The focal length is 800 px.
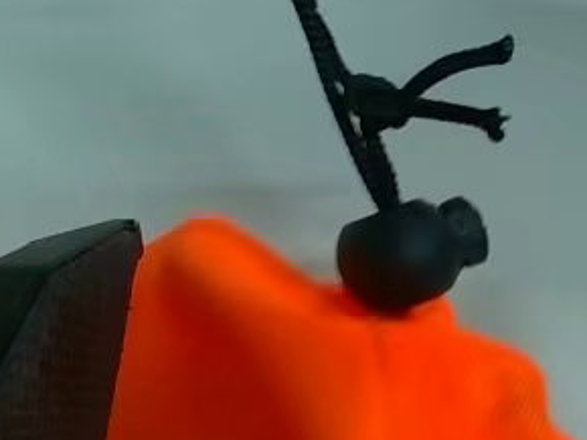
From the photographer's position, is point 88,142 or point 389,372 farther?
point 88,142

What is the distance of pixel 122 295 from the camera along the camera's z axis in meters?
0.098

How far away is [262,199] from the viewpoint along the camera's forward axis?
0.503 ft

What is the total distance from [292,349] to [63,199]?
0.059 m

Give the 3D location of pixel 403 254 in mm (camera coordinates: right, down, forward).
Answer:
(18, 5, 127)

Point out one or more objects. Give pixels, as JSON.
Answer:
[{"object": "black cord lock", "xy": [411, 252]}]

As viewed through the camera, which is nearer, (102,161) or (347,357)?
(347,357)

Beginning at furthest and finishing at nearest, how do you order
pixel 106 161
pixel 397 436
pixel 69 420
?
pixel 106 161 > pixel 397 436 > pixel 69 420

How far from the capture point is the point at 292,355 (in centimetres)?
12.5

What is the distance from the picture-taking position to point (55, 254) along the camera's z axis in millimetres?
83

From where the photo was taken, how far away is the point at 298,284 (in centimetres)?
13.8

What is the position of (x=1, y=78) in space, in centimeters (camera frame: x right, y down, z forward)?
(-6.4, -3.1, 17.7)

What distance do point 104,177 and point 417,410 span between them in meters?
0.078

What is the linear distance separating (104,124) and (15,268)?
95 millimetres

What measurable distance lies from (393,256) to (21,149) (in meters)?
0.084

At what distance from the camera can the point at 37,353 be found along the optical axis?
0.072 m

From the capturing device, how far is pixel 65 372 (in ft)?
0.257

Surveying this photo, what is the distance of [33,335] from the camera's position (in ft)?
0.236
